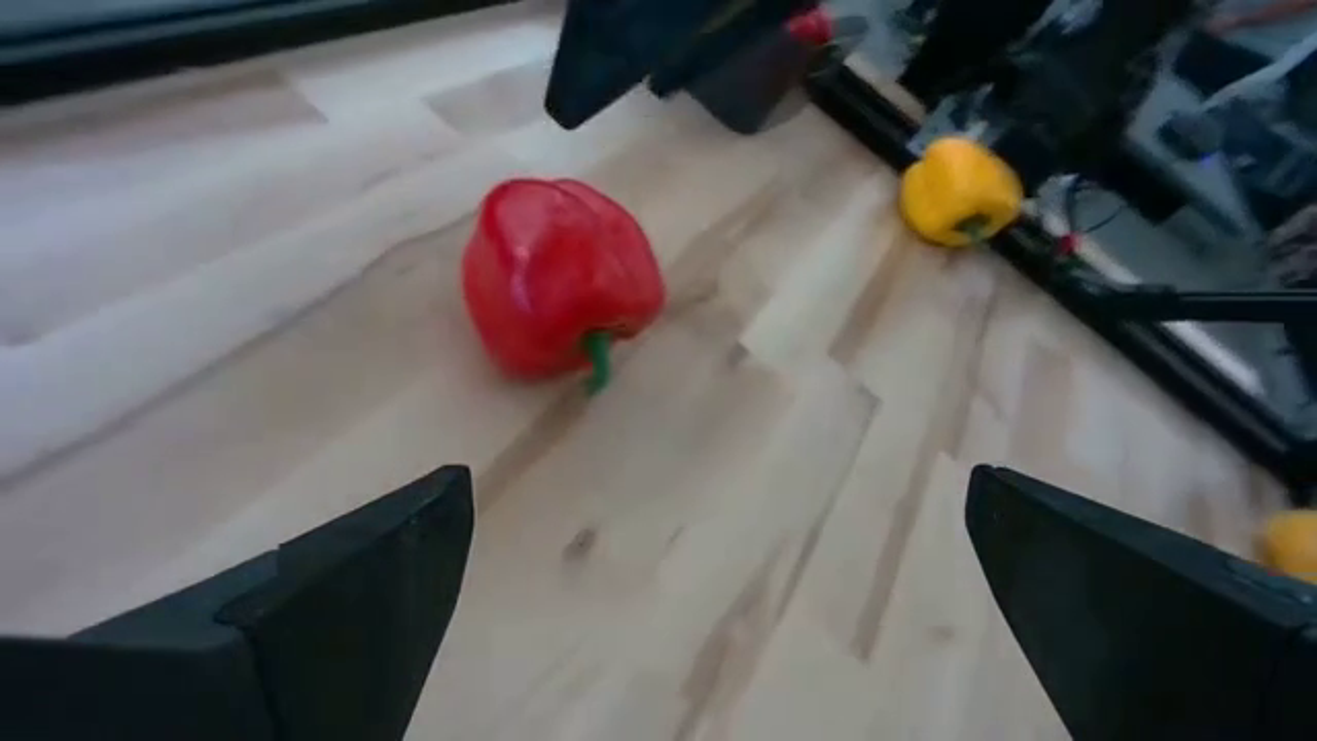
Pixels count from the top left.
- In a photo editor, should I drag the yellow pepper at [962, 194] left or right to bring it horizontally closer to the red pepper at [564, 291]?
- Left
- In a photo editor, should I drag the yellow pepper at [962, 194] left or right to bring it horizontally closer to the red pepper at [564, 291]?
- Left
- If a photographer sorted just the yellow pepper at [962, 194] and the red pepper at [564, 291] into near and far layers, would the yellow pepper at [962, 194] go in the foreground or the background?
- The background
